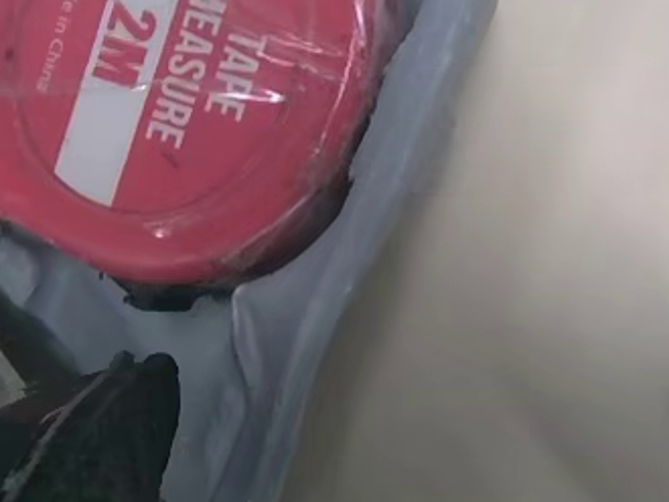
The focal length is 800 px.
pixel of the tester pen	not in view
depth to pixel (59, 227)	0.093m
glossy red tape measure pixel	(187, 73)
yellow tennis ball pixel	no yellow tennis ball in view
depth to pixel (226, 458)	0.095m
